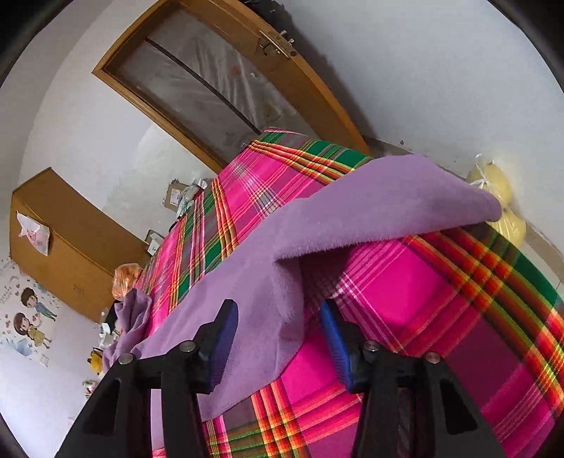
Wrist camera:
distance camera to the surface at (122, 281): 1079 mm.
camera depth of the surface at (359, 70): 691 mm.
which farther the surface at (197, 183) or the surface at (370, 282): The surface at (197, 183).
the surface at (334, 291) z-depth: 131 mm.
closest between the surface at (433, 141) and the surface at (95, 226): The surface at (433, 141).
the surface at (370, 282) → the surface at (359, 70) length: 1060 mm.
